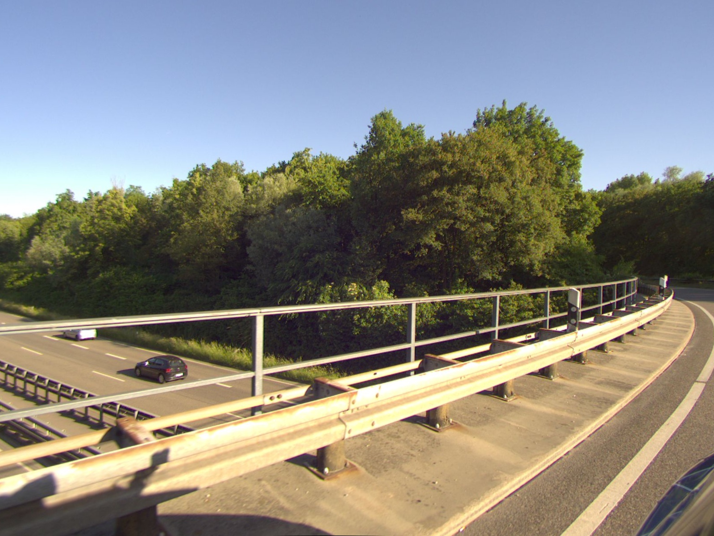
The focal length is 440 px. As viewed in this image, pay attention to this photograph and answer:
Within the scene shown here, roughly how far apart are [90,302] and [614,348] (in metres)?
56.7

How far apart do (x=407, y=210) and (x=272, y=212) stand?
22633 mm

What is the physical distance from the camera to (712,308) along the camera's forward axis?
17.3 m

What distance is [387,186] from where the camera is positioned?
1231 inches

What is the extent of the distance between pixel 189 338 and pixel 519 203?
30.4m

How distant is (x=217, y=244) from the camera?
4105 cm

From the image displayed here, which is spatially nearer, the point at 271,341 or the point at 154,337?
the point at 271,341

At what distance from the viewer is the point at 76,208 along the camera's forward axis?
71172 millimetres

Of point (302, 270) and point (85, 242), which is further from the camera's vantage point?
point (85, 242)

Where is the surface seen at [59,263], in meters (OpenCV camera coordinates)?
(-42.35, -0.58, 60.66)

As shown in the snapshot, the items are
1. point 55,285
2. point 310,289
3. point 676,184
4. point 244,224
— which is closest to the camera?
point 310,289

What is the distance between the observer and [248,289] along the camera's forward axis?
38890 mm

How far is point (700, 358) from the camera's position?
7.76 m

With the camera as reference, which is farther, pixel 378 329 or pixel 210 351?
pixel 210 351

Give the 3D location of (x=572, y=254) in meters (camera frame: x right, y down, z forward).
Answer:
(16.60, -0.99, 35.35)

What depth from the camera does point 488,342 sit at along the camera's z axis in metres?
27.0

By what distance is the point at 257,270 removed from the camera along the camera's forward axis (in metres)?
38.9

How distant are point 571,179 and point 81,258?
203ft

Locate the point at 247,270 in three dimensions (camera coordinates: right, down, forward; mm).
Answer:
(-11491, 231, 45659)

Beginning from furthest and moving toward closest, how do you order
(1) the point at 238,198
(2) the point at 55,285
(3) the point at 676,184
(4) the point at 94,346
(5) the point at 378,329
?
(3) the point at 676,184, (2) the point at 55,285, (1) the point at 238,198, (4) the point at 94,346, (5) the point at 378,329

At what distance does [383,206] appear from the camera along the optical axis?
36.7 metres

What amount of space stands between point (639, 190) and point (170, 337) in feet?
259

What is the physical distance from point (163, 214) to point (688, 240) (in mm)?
71952
